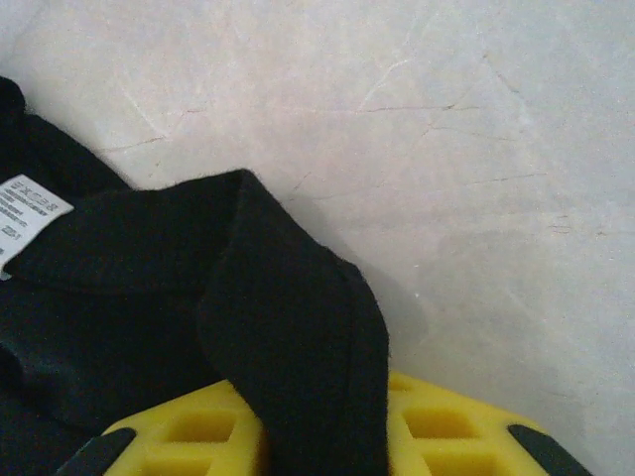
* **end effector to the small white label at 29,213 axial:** 44mm
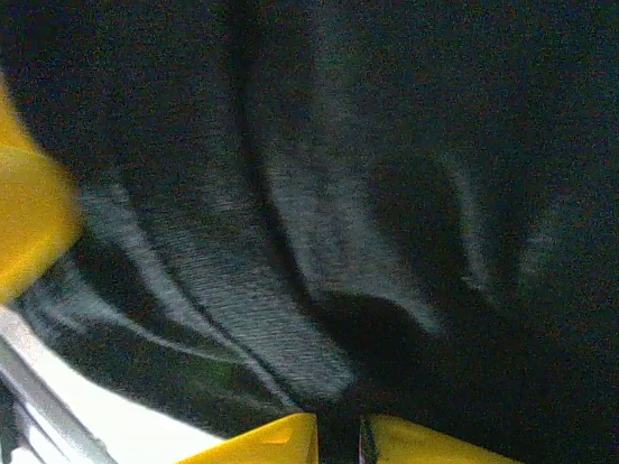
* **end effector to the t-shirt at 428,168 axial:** 7mm
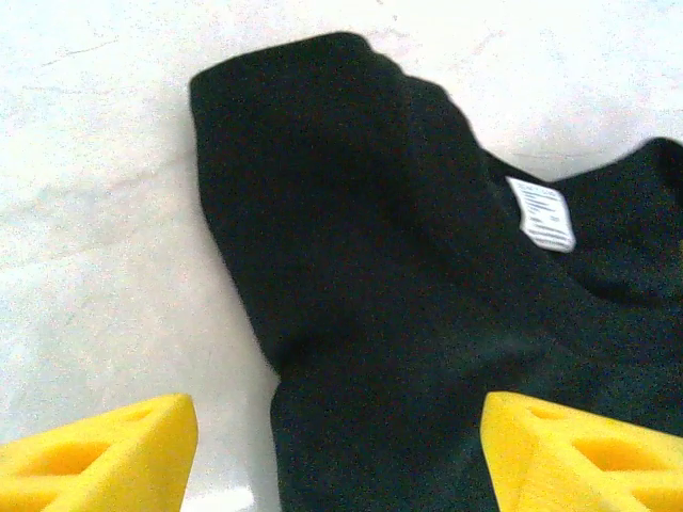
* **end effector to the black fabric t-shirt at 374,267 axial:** 55mm
